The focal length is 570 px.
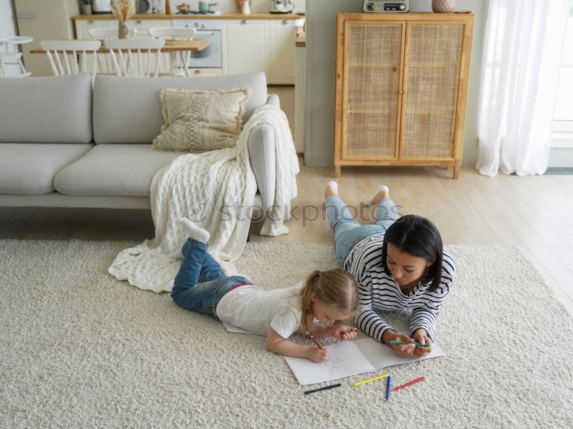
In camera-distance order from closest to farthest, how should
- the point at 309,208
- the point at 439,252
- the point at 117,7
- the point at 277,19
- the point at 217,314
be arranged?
the point at 439,252
the point at 217,314
the point at 309,208
the point at 117,7
the point at 277,19

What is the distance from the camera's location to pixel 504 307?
2.23 meters

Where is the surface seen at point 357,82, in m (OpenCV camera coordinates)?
(0.45, -0.84, 3.64)

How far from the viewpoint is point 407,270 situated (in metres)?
1.78

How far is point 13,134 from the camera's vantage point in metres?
3.18

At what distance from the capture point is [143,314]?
221cm

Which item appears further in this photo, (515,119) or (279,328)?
(515,119)

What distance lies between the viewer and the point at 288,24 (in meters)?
6.18

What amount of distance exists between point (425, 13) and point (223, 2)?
138 inches

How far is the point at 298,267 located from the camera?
8.40 feet

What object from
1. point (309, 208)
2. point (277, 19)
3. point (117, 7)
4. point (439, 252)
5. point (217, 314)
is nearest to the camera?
point (439, 252)

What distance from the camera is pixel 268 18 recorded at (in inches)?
242

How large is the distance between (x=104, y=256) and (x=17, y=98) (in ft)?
3.81

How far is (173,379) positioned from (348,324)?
26.4 inches

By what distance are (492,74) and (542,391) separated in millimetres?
2550

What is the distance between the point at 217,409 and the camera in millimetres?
1707

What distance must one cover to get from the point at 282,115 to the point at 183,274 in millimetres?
1243

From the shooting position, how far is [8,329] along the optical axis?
2115mm

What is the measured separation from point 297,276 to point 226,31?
443 cm

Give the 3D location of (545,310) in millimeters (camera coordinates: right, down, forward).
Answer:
(1007, 375, 2202)

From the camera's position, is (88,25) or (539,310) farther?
(88,25)

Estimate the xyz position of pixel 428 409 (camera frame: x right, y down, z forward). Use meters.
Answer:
(0.42, 0.58, 1.70)

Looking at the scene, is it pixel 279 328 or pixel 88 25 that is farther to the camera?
pixel 88 25
